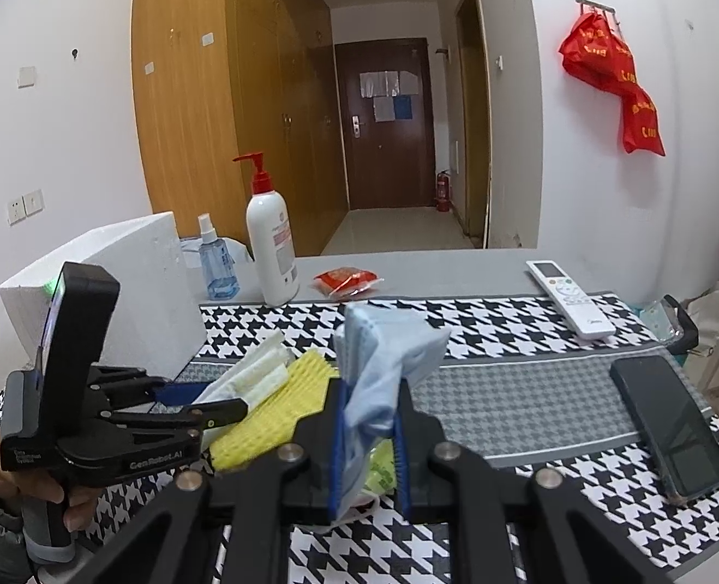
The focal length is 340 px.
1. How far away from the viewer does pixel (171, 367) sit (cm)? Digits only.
30.6
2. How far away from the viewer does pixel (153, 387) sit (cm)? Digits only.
20.6
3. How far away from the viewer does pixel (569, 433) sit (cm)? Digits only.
20.4
